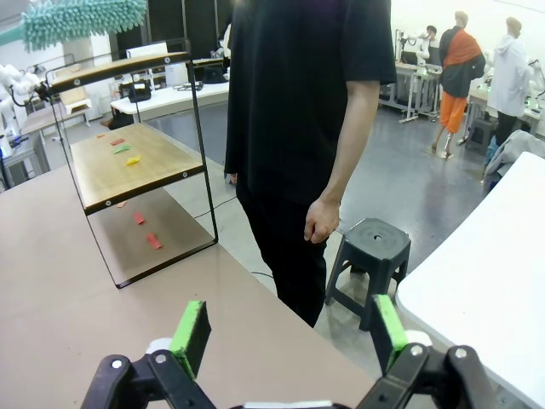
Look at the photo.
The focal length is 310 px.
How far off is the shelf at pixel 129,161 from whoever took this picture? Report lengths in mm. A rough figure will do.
About 527 millimeters
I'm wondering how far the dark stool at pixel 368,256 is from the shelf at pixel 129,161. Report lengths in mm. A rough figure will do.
About 976 millimeters
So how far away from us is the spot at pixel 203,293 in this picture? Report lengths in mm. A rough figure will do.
About 473 millimeters
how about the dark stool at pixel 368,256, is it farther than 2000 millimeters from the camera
Nope
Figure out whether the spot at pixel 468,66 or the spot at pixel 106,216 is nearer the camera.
The spot at pixel 106,216
